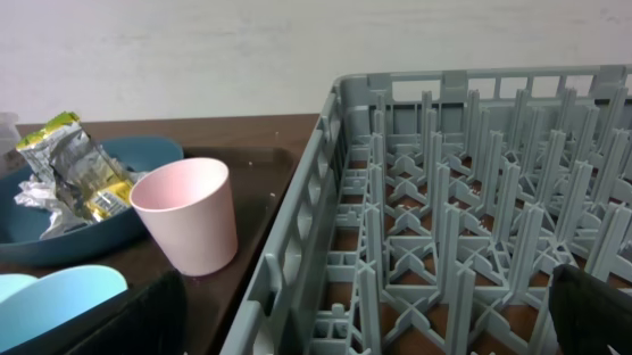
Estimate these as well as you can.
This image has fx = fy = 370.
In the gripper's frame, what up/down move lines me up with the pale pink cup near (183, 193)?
down 3.6 in

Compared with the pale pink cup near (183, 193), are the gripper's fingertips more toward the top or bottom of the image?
bottom

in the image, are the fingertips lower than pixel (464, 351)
nope

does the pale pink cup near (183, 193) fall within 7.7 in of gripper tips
nope

